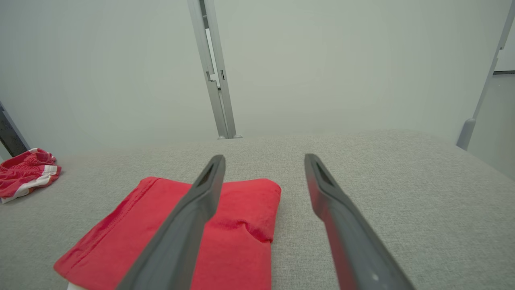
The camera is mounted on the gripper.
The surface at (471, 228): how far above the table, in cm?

0

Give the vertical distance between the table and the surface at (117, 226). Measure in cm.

3

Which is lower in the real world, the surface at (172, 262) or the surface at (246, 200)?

surface at (246, 200)

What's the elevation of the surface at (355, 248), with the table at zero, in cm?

15

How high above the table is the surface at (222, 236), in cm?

3

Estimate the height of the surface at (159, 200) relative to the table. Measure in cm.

3

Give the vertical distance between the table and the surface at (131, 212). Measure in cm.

3

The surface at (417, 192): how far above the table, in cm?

0

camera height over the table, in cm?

21

